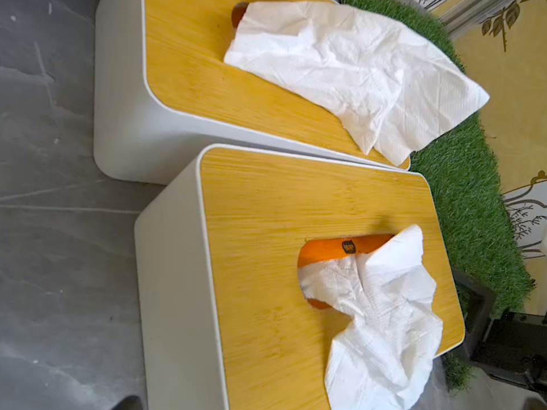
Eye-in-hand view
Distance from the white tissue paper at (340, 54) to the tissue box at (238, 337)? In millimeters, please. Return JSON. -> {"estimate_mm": 149}
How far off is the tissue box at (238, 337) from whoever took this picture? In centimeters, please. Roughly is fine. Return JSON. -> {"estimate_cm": 16}
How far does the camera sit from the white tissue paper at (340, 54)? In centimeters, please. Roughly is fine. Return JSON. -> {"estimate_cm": 21}
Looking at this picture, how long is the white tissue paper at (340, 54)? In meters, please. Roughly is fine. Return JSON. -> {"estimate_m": 0.13}
